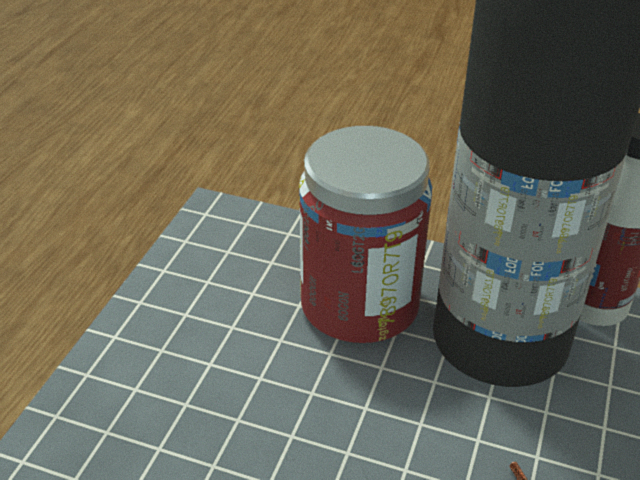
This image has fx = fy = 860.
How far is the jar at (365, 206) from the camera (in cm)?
53.4
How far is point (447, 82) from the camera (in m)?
2.115
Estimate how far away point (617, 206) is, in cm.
50.5
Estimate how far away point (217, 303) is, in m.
0.578
